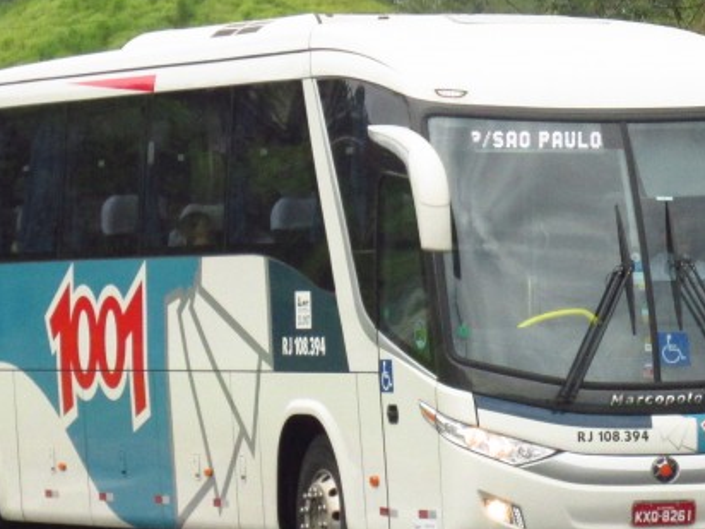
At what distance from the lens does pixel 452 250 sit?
49.0 feet

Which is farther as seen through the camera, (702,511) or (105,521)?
(105,521)

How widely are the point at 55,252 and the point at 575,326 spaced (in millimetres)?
5433

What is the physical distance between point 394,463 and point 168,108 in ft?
12.3

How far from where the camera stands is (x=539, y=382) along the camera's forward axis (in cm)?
1467

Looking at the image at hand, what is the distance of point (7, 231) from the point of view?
65.1ft

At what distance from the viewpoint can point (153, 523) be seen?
1805 centimetres

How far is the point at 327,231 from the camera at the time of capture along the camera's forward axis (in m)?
15.9

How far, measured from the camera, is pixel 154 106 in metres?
18.2

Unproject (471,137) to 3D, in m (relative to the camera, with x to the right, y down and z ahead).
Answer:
(0.64, -0.68, 15.19)

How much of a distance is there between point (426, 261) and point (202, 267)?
2.69 meters

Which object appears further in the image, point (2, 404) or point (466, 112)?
point (2, 404)

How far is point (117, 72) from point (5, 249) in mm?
1819

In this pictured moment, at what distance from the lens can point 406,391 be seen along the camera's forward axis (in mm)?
15110

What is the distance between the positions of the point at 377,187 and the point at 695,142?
1.75m

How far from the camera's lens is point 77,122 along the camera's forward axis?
19124mm

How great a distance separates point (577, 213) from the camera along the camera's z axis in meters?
15.0

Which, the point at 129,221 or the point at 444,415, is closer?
the point at 444,415

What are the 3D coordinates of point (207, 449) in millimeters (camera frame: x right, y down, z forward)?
(-889, 1136, 17424)

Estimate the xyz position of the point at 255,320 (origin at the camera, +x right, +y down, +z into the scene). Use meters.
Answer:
(-0.57, 0.33, 16.78)

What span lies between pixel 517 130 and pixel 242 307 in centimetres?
247
